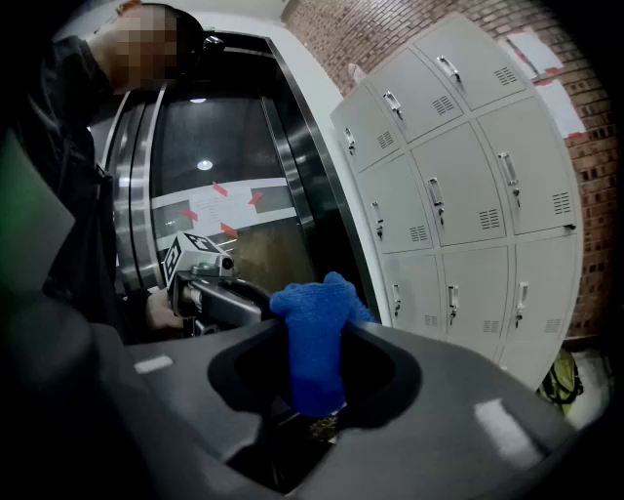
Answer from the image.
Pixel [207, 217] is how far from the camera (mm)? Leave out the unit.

565

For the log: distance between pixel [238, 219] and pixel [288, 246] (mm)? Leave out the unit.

272

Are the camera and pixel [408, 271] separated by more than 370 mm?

yes

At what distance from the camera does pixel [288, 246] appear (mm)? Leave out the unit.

731

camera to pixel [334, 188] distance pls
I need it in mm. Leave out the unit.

679

